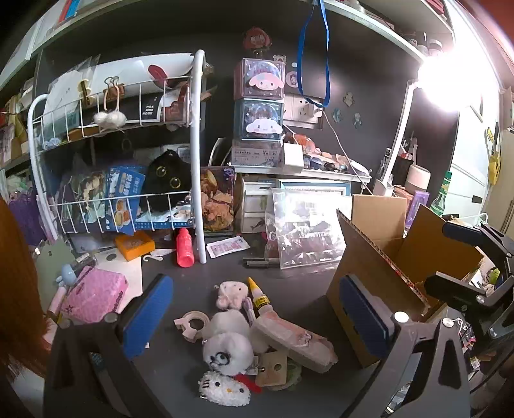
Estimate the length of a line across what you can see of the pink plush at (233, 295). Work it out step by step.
Actual span ≈ 4.6 cm
Endpoints: (217, 295), (248, 295)
Span in pixels = 248 - 217 = 31 px
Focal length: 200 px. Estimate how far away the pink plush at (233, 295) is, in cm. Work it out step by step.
Distance = focal length × actual span / span in pixels = 200 × 4.6 / 31 = 29.7 cm
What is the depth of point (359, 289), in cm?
8.8
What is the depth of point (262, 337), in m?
0.210
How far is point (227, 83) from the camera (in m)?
0.416
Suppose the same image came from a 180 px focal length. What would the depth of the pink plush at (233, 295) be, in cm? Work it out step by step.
Distance = focal length × actual span / span in pixels = 180 × 4.6 / 31 = 26.7 cm
